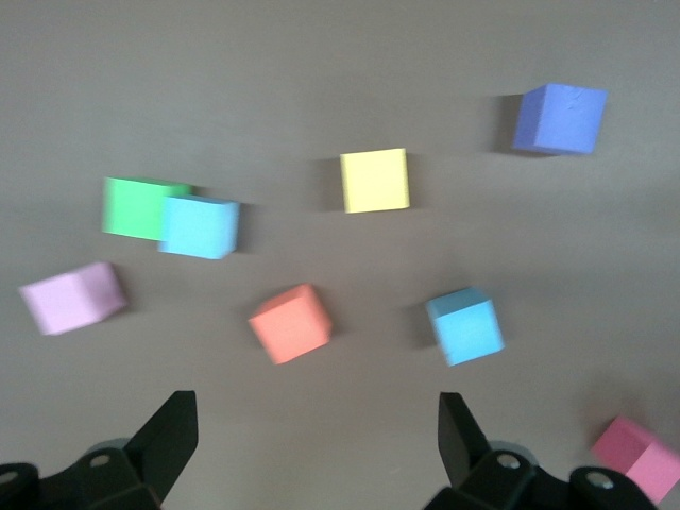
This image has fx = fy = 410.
- Trimming the picture strip by strip from its bottom, does the light blue foam cube near (461, 316) survive longer than the green block near (133, 201)?
- no
- To place a cup beside the light blue block near (199, 225) on the side away from the yellow block near (374, 175), should it go left or right of the light blue block near (199, 225) in the image?
- left
- In the camera's view, shifting the gripper which way, left or right, would widen the sideways gap to the green block near (133, 201)?
- right
- If the screen darkens row by row starting at the top, which of the orange block near (291, 323) or the light blue block near (199, 225) goes dark first?
- the light blue block
- If the arm must grab whichever item is horizontally nearer the right edge of the image, which does it take, the light blue foam cube near (461, 316) or the green block near (133, 201)?
- the light blue foam cube
- If a hook dragged the light blue foam cube near (461, 316) horizontally until it lined up with the picture's centre, would it move left or right?
- left
